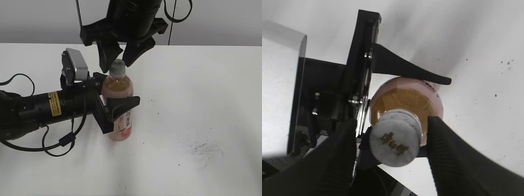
The cap near [395, 139]: less than 7 cm from camera?
1. Yes 2. No
2. No
Please tell me whether pixel [438, 90] or pixel [263, 67] is farther from the camera.
1. pixel [438, 90] 2. pixel [263, 67]
1. pixel [438, 90]
Estimate how far from the lens pixel [443, 49] is.
1. 31.1 cm 2. 21.0 cm
1. 31.1 cm
Is pixel [385, 88] nearer than 20 cm to the camera or not?
1. Yes 2. No
1. Yes
Please tell me the depth of pixel [467, 86] as seen from the camera.
1. 31.1 cm 2. 18.4 cm 3. 52.8 cm 4. 89.4 cm
1. 31.1 cm
Quick one: depth of pixel [504, 141]?
1. 68.4 cm 2. 31.0 cm 3. 46.1 cm 4. 101.5 cm
2. 31.0 cm
I'd like the distance from the camera to pixel [473, 23].
1. 43.7 cm 2. 29.9 cm
2. 29.9 cm
